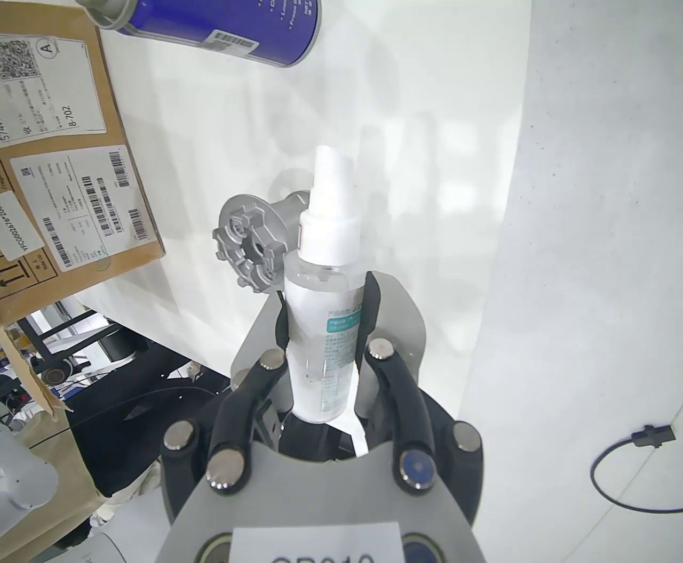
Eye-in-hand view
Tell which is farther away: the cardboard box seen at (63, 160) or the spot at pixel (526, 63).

The cardboard box seen at (63, 160)

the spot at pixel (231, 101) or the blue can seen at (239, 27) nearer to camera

The blue can seen at (239, 27)

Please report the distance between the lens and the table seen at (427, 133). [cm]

12.3 centimeters

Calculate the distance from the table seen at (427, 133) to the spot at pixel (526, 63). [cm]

4.6 centimeters

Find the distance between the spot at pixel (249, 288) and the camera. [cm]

25.7 centimeters

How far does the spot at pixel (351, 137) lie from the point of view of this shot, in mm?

143 millimeters

